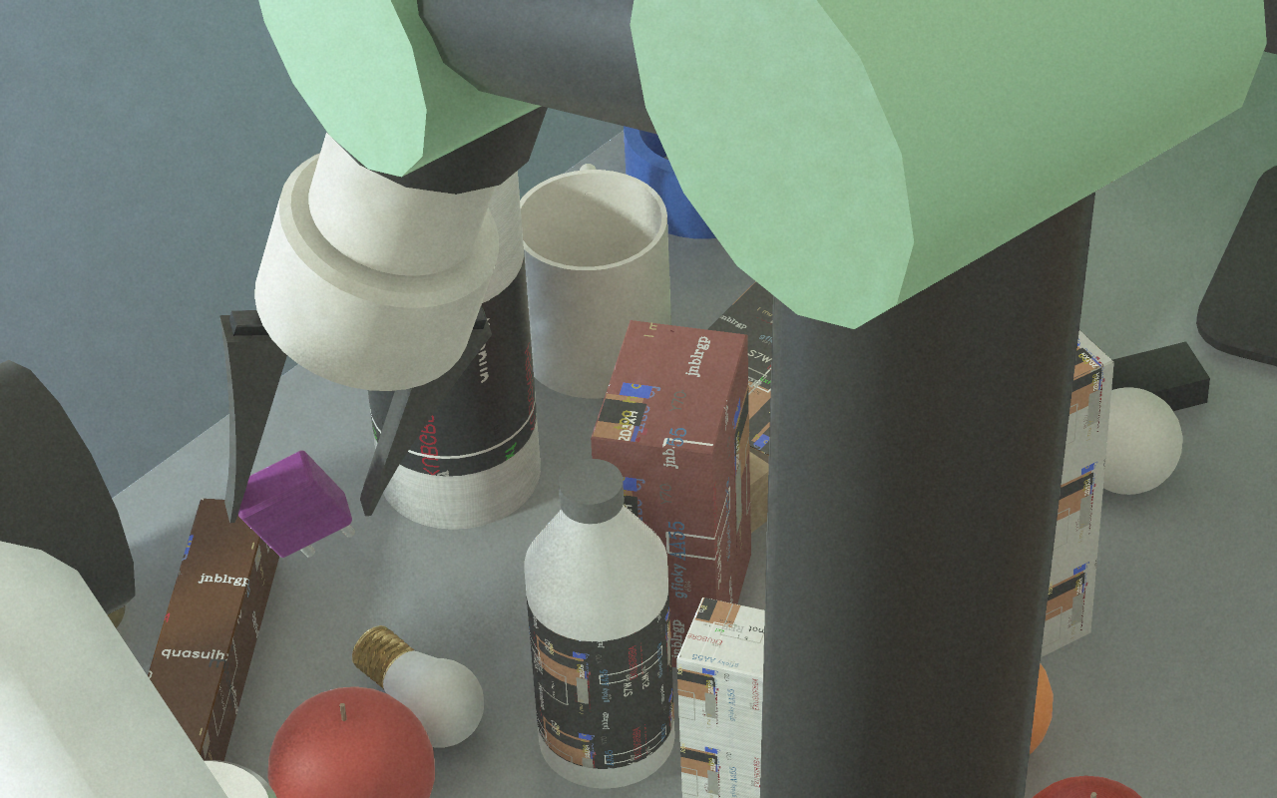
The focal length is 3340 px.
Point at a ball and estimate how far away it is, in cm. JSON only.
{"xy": [1140, 442], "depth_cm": 174.5}
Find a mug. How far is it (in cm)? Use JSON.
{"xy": [594, 297], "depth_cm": 180.1}
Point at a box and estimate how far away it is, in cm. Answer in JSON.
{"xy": [212, 626], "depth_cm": 167.9}
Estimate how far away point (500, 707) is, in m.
1.690
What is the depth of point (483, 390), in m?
1.720
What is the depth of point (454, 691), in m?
1.645
